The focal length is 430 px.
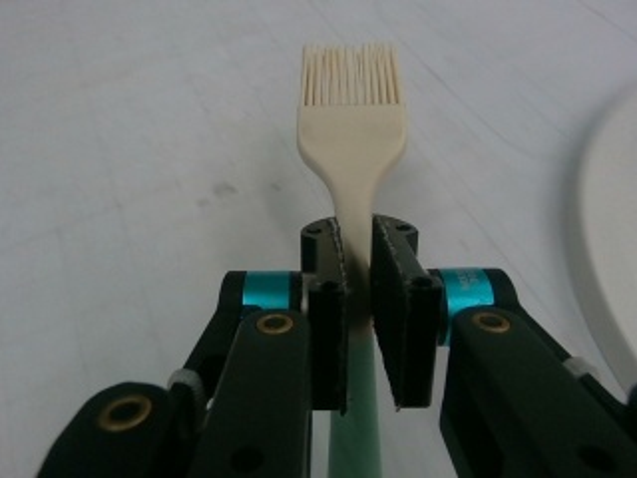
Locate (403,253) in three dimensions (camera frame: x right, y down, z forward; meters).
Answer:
(0.016, 0.003, 0.082)

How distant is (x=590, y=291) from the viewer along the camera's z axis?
0.454 feet

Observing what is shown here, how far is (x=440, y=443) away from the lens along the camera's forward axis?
0.122 metres

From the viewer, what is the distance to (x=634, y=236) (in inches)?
5.59

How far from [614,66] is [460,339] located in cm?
20.2

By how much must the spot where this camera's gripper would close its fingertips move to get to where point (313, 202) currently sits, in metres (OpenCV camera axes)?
(-0.009, -0.020, 0.053)

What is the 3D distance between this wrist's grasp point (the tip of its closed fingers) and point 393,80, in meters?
0.054

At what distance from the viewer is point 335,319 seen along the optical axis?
72 mm

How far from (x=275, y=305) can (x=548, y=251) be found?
11.7 cm

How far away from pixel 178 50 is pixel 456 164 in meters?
0.148

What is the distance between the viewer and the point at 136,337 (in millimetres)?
139

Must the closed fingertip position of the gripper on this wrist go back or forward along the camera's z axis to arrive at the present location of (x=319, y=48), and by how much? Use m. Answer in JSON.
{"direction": "forward", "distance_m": 0.022}

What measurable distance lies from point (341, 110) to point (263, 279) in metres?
0.058

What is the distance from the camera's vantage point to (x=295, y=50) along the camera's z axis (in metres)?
0.214

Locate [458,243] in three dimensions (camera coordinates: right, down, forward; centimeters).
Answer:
(5.0, 0.2, 15.5)

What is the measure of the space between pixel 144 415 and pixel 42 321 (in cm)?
11.6

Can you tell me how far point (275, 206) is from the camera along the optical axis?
0.165 metres

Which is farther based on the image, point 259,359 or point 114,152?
point 114,152

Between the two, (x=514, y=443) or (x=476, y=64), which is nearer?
(x=514, y=443)

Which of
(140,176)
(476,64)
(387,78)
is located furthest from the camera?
(476,64)

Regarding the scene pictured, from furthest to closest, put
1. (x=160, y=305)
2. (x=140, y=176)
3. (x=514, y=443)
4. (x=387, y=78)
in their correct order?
(x=140, y=176), (x=160, y=305), (x=387, y=78), (x=514, y=443)

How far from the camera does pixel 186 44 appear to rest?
8.61 inches

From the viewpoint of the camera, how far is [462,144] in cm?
17.9

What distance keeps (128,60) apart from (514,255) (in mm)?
199

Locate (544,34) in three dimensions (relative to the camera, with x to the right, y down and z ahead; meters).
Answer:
(0.112, -0.101, 0.215)

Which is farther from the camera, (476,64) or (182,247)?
(476,64)

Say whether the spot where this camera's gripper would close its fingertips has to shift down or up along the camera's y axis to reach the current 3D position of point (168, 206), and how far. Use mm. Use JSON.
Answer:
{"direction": "up", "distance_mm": 19}
